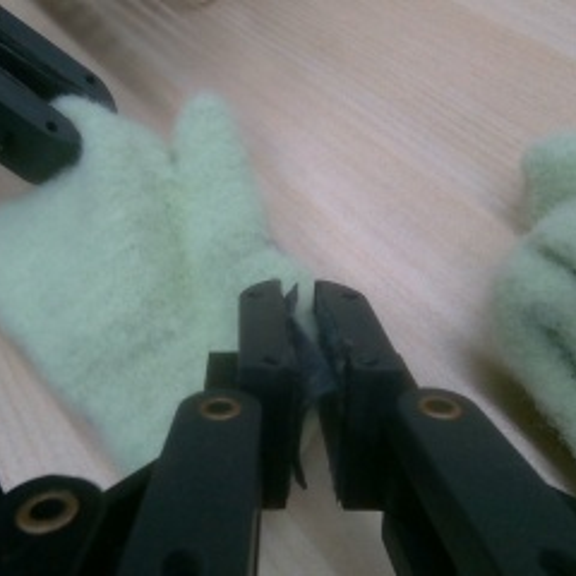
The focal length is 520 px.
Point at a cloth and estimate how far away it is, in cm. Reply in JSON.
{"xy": [116, 258], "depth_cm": 10.2}
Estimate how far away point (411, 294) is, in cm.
12.6
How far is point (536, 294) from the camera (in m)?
0.096
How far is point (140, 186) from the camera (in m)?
0.114
